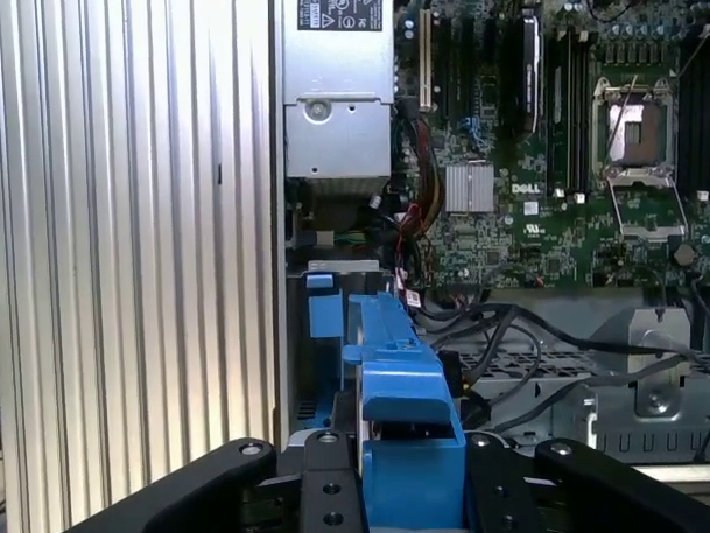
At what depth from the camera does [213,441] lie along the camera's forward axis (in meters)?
0.465

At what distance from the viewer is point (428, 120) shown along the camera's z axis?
0.431 metres

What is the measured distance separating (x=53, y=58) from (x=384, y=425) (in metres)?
0.516

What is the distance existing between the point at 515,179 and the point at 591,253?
103 millimetres

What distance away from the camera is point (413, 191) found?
1.316 ft

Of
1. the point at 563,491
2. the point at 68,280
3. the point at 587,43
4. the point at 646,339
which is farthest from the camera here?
the point at 68,280

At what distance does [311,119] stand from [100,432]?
1.280 feet

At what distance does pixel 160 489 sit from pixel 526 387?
1.066ft

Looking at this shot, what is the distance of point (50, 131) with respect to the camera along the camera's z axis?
450 millimetres

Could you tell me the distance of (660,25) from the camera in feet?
1.416

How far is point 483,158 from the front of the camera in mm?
433

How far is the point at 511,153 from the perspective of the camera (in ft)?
1.422

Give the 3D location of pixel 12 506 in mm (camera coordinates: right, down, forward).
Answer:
(-347, 243, 457)

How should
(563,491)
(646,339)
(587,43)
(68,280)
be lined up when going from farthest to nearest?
1. (68,280)
2. (587,43)
3. (646,339)
4. (563,491)

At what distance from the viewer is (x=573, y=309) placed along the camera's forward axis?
0.452 m

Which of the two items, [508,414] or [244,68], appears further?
[244,68]

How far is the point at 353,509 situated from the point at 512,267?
39.0 cm

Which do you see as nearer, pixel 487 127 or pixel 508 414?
pixel 508 414

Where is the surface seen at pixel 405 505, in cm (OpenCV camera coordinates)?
(1.0, 4.9, 9.4)

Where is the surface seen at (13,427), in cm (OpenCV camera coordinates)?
(-34.5, 16.2, 45.6)

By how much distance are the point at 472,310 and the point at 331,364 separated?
0.527ft

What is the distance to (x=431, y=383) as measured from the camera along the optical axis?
10.4 centimetres

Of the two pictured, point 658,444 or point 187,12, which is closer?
point 658,444
